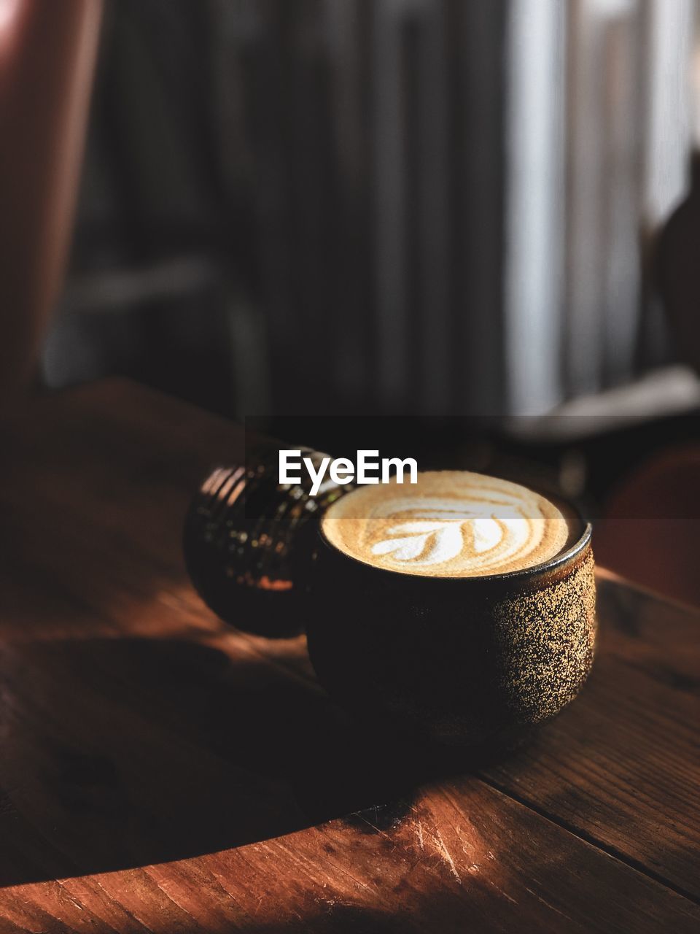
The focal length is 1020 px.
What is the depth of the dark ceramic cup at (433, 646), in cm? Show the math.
Endpoints: (305, 630), (597, 630)
Physical span ≈ 9.2 cm
Span in the image = 597 - 305 = 292 px
Depth = focal length × physical span / span in the image = 1020 × 9.2 / 292 = 32.1 cm
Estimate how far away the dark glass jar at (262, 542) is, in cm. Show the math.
Endpoints: (287, 449), (237, 629)
Physical span ≈ 7.5 cm
Span in the image = √((287 - 237)² + (629 - 449)²) = 187 px
Depth = focal length × physical span / span in the image = 1020 × 7.5 / 187 = 40.9 cm
